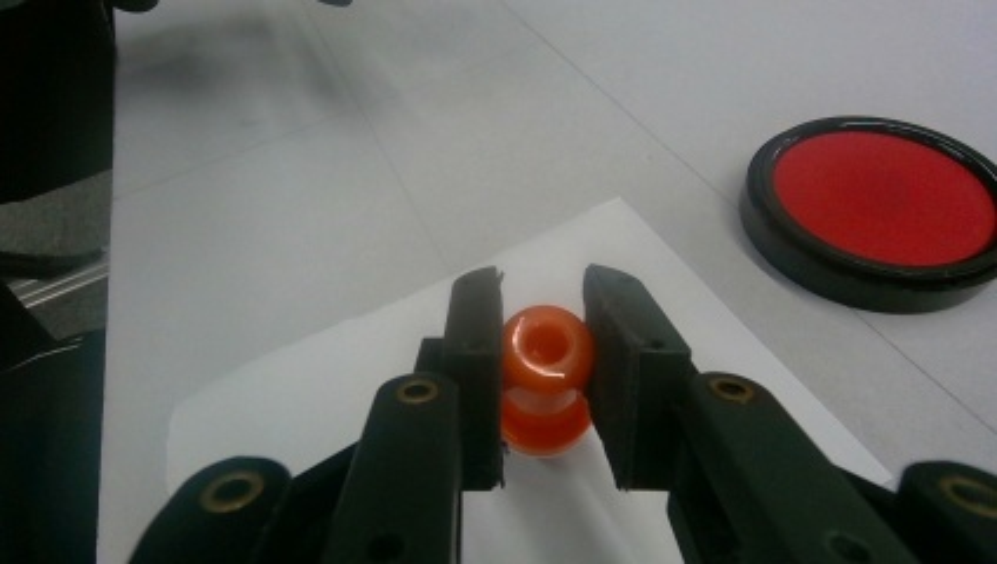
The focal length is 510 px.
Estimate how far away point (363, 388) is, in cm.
14.2
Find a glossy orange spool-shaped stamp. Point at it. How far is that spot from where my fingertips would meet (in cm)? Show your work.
Where the fingertips would meet: pixel (537, 320), depth ≈ 11.2 cm
Glossy orange spool-shaped stamp: pixel (549, 351), depth ≈ 9.1 cm
Forward = object depth − fingertip depth = 9.1 − 11.2 = -2.1 cm
Right of the fingertips ≈ 0.0 cm
Down from the fingertips ≈ 0.4 cm
Distance = √(forward² + right² + down²) = √((-2.1)² + 0.0² + 0.4²) = 2.1 cm
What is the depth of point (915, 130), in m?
0.16
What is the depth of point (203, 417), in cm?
14.2
